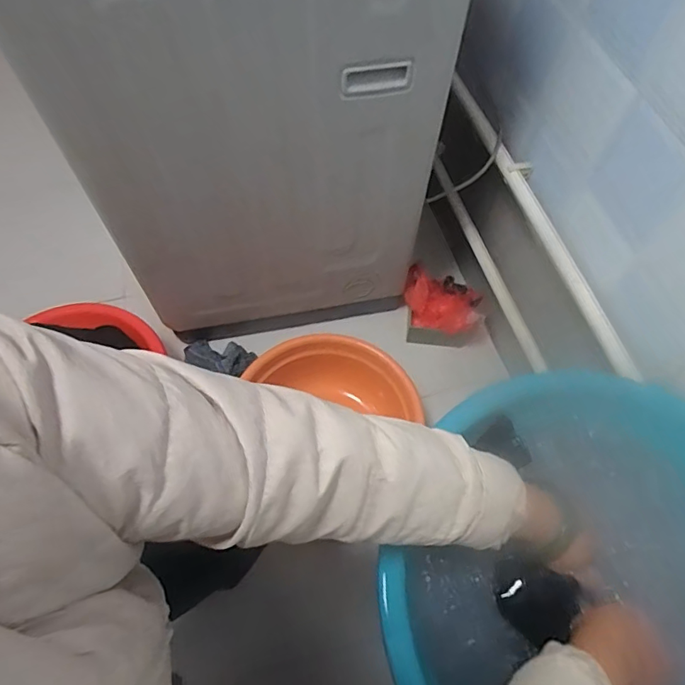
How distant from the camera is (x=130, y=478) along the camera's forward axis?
23.8cm

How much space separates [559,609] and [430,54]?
61.5 centimetres

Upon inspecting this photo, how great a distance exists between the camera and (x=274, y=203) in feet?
2.648

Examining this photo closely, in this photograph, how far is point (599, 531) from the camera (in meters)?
0.499

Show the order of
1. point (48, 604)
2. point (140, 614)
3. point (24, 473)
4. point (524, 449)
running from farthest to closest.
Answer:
point (524, 449) > point (140, 614) > point (48, 604) > point (24, 473)

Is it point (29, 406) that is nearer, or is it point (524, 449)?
point (29, 406)

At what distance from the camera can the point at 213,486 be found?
0.268 meters

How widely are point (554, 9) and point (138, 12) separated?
578 millimetres

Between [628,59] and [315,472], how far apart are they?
63.4cm

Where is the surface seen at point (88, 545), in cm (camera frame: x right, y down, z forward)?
(-11.9, 9.5, 23.2)

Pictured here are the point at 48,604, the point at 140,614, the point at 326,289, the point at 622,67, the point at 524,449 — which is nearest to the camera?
the point at 48,604

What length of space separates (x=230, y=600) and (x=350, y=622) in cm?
21.9

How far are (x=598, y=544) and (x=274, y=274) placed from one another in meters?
0.670

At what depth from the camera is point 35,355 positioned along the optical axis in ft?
0.744

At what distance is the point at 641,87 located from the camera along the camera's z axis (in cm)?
59.6

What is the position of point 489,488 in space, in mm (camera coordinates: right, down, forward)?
(118, 117, 399)

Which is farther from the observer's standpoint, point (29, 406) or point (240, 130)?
point (240, 130)

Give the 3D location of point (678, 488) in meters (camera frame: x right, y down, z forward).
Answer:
(0.339, 0.147, 0.501)

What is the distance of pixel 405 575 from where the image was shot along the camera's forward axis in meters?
0.466

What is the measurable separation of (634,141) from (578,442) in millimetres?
390

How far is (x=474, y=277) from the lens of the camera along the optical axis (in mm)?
1063

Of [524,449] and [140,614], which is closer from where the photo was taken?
[140,614]

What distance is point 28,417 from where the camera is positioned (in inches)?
8.29
